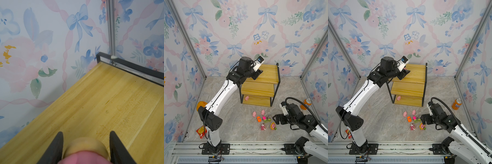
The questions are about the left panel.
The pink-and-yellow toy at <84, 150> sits three inches from the camera.
